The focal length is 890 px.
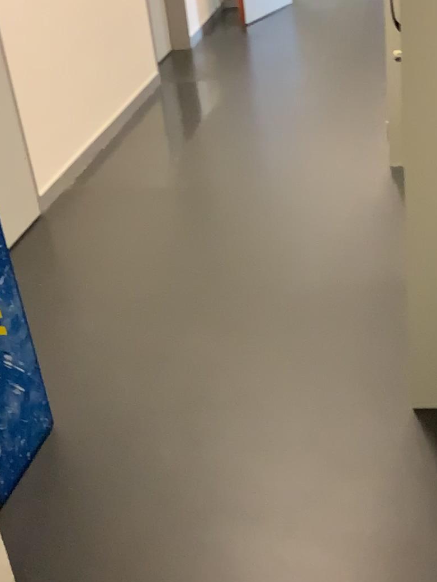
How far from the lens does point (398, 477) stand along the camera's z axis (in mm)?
2206

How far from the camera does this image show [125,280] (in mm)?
3429

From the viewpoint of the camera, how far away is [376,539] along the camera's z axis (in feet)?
6.58

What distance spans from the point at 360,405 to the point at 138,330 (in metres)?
0.89

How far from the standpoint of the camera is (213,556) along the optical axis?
203 centimetres

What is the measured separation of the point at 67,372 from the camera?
2.86 m

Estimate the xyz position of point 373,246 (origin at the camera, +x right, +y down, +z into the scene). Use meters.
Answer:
(0.60, -0.17, 3.45)

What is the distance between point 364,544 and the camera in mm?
1996

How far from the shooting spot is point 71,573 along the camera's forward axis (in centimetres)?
203

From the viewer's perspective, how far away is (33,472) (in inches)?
94.9

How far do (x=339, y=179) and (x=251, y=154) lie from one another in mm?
645

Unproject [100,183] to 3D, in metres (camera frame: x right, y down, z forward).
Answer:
(-0.59, -0.54, 4.52)

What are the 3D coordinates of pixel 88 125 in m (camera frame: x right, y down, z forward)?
(-0.72, -0.91, 4.97)

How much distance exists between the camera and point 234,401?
102 inches
